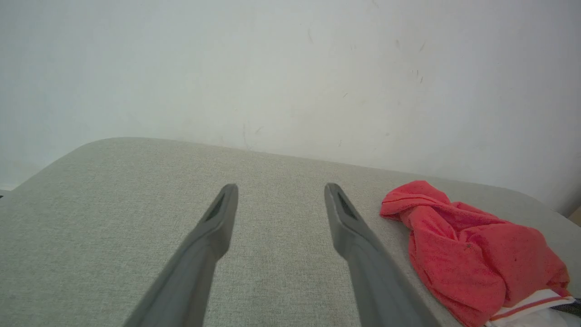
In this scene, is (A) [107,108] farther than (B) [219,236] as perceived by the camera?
Yes

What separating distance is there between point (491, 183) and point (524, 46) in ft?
1.447

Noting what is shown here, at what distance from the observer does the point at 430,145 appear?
0.652 m

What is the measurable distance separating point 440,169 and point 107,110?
0.942 m

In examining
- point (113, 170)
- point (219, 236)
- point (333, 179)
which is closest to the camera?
point (219, 236)

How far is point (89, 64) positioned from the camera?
1.552ft

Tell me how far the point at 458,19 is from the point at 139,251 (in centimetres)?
71.4

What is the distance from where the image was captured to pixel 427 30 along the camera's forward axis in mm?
493

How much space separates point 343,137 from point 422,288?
438mm

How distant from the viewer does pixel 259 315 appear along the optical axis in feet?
0.583

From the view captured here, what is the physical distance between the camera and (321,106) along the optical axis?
0.567 metres

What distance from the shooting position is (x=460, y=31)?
1.635 ft

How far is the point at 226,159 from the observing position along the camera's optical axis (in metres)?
0.388

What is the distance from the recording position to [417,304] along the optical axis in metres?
0.052

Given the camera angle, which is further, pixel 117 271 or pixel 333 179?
pixel 333 179

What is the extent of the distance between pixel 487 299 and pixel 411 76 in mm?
497

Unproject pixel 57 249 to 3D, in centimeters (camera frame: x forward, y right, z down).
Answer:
(19.5, -21.4, 8.3)

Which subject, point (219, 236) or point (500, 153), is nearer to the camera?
point (219, 236)

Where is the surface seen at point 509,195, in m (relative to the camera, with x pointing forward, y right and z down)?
(0.496, 0.506, 0.086)

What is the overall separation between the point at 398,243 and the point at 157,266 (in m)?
0.260

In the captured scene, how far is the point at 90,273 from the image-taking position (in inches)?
7.17

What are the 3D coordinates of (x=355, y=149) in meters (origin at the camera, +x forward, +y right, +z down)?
(0.639, 0.187, -0.027)

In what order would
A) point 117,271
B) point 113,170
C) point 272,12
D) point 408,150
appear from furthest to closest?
1. point 408,150
2. point 272,12
3. point 113,170
4. point 117,271
